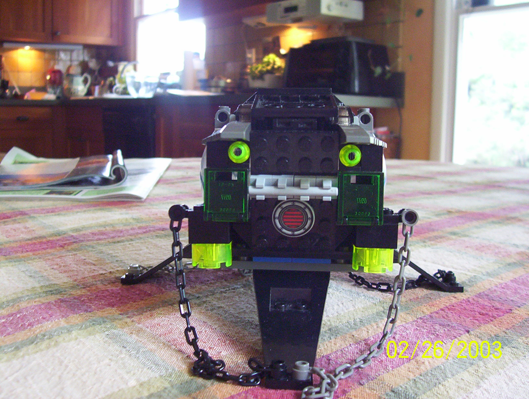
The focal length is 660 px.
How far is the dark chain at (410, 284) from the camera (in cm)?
34.8
